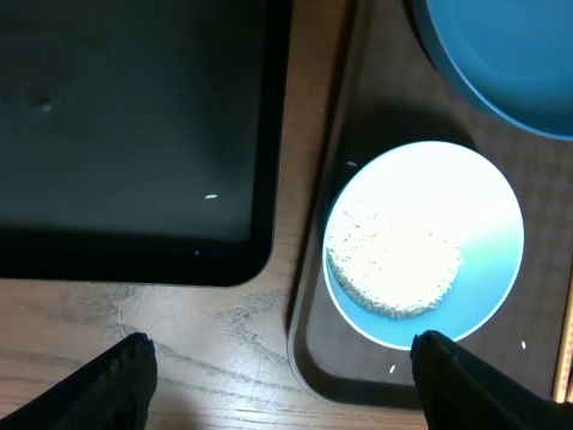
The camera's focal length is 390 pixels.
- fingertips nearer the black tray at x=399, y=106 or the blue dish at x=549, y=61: black tray
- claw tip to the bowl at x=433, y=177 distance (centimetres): 18.0
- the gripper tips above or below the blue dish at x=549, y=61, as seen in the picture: below
